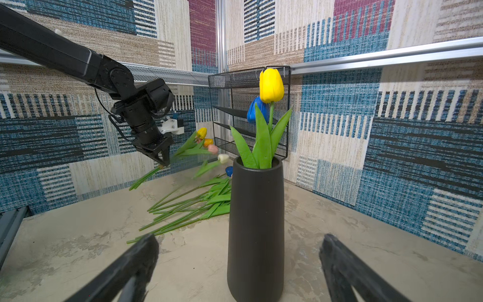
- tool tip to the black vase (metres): 0.149
